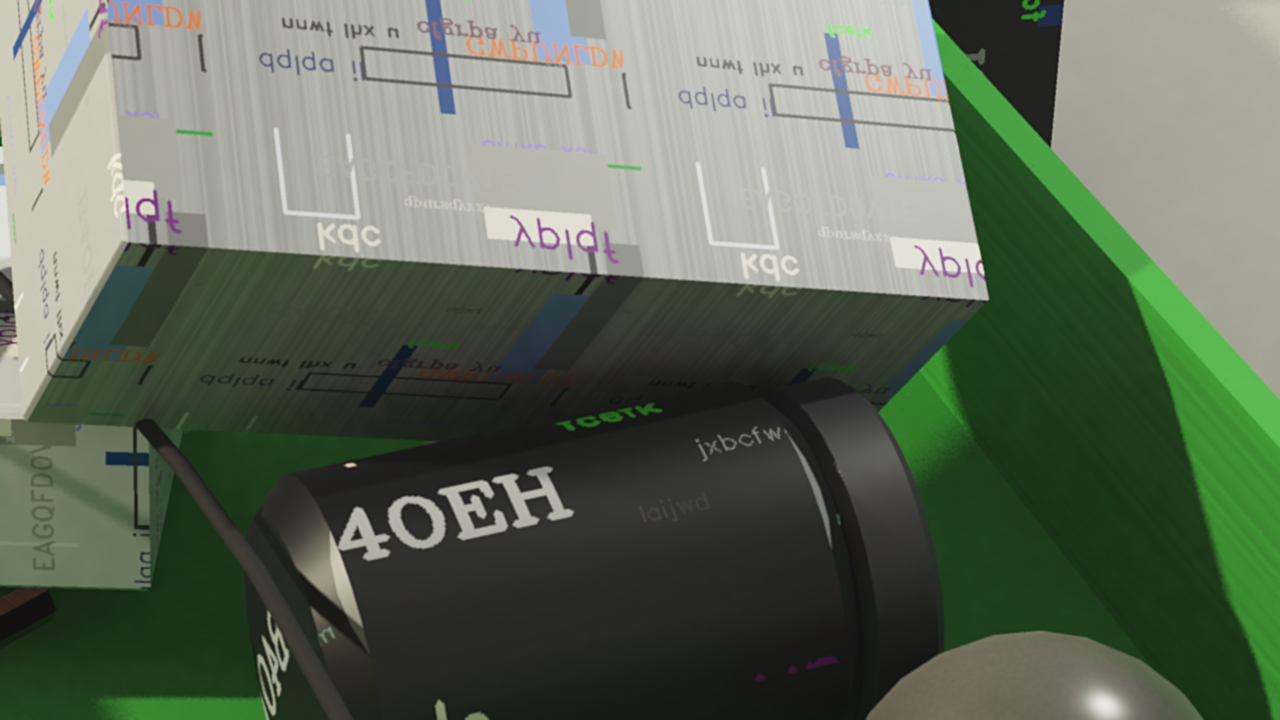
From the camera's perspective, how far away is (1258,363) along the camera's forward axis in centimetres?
78.8

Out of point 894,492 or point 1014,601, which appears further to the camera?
point 1014,601

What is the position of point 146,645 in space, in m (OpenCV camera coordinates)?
(-0.092, 0.053, 0.699)

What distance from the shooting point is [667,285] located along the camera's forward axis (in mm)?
635

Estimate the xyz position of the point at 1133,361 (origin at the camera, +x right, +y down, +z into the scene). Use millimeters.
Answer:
(90, 0, 681)

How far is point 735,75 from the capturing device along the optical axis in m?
0.659

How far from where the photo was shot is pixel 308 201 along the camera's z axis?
2.008ft

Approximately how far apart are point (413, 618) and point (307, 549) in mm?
22

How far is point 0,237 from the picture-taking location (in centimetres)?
73.3

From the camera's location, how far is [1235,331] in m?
0.797

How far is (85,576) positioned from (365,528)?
0.080 metres

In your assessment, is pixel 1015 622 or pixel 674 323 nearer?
pixel 674 323

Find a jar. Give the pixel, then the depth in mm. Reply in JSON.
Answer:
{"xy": [610, 567], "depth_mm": 617}

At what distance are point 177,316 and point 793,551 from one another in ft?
0.360

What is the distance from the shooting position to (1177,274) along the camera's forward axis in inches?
32.11

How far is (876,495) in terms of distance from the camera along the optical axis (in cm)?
63.6

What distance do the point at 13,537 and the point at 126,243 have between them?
0.306 ft

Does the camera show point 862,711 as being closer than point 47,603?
Yes
